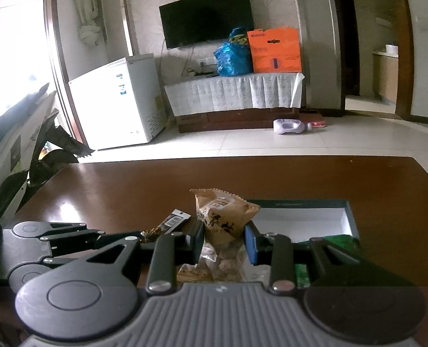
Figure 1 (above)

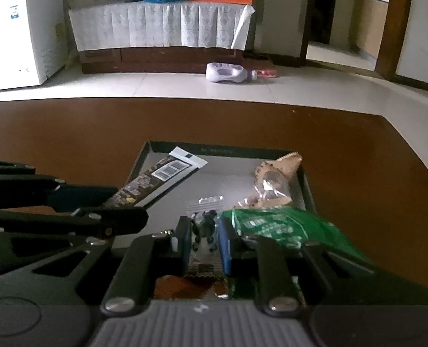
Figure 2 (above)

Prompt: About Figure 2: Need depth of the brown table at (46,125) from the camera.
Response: The depth is 1.3 ft.

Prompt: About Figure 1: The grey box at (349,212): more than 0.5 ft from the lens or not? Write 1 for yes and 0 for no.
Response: 1

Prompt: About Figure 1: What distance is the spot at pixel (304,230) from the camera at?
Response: Roughly 0.9 ft from the viewpoint.

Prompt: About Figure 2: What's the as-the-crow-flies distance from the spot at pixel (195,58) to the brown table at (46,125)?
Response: I get 4.8 ft.

